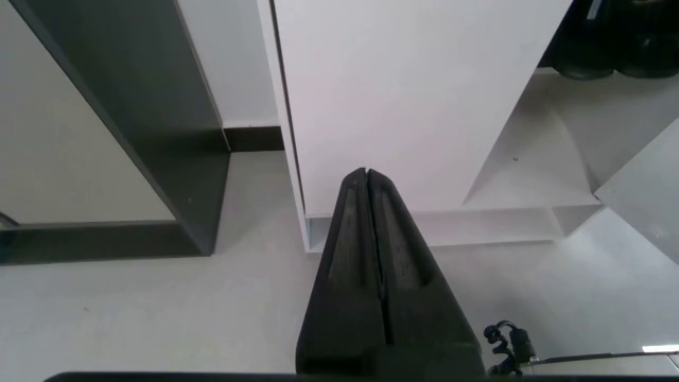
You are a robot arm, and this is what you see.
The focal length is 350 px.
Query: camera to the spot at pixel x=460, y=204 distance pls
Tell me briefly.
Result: The estimated depth of the spot at pixel x=460, y=204 from the camera is 521mm.
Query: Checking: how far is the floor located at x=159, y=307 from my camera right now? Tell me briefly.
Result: The camera sees the floor located at x=159, y=307 at a depth of 580mm.
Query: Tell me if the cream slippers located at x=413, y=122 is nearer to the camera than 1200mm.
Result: This photo doesn't show any cream slippers.
